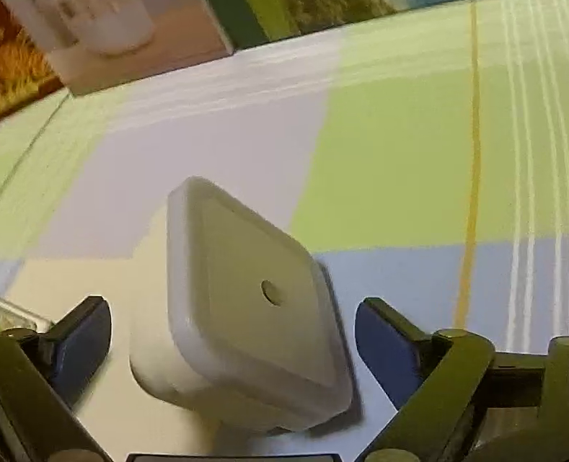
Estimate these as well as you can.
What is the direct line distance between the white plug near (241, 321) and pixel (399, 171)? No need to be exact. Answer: It comes to 0.11 meters.
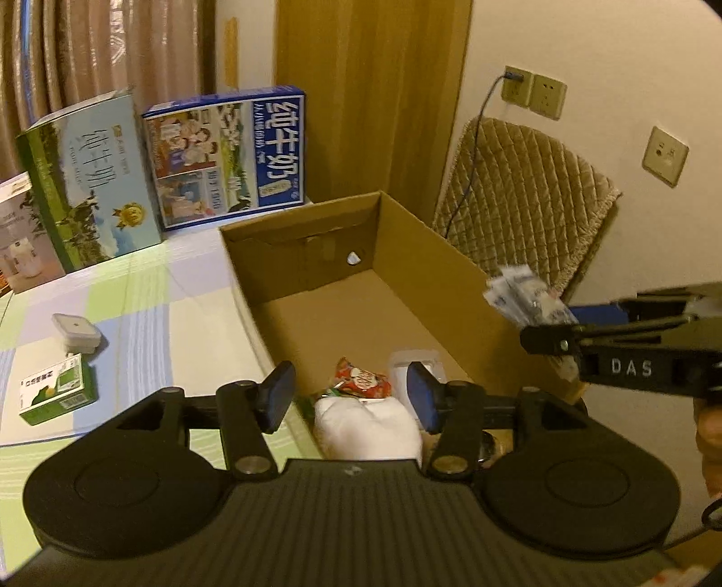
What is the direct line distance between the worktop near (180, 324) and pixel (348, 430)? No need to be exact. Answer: It comes to 0.28 meters.
